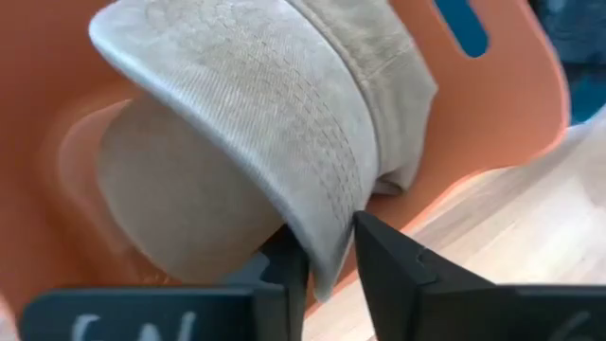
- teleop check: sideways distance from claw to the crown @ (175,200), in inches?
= 2.5 to the left
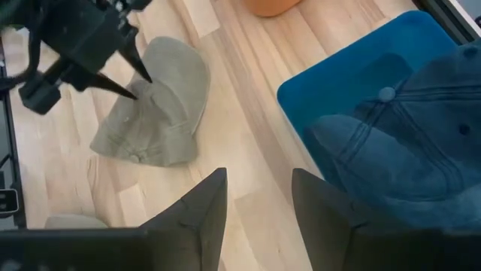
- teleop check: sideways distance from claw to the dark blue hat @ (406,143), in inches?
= 6.0 to the right
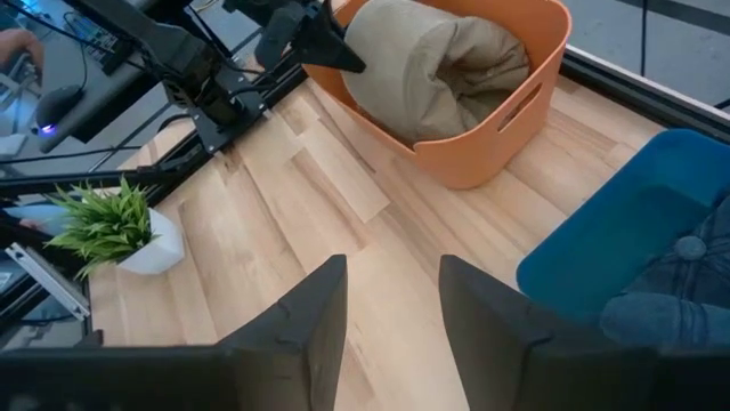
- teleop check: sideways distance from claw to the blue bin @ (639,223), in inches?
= 9.3 to the right
